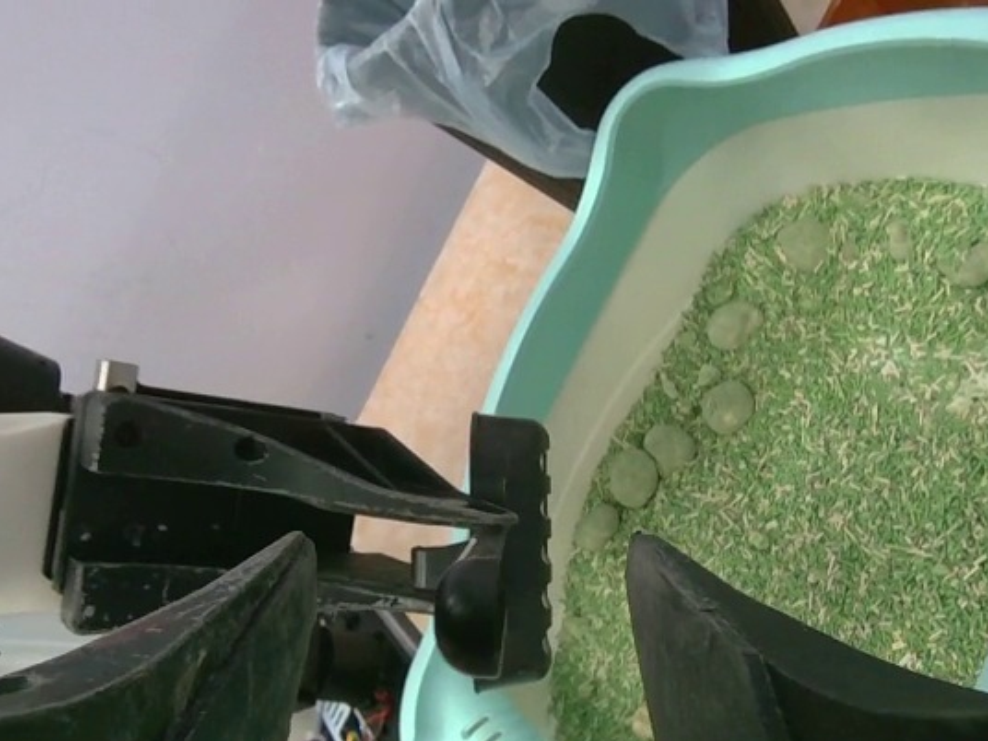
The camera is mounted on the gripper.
> For alignment with the green granular litter, what lateral step should the arm take?
Right by 20.1 centimetres.
> How far should I advance the hand so its fingertips are level with the green granular litter?
13.2 centimetres.
> how far ahead along the gripper direction is the litter box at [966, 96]
24.7 centimetres.
> What's the horizontal offset of the litter box from the tool tip in this view?
Right by 21.7 centimetres.
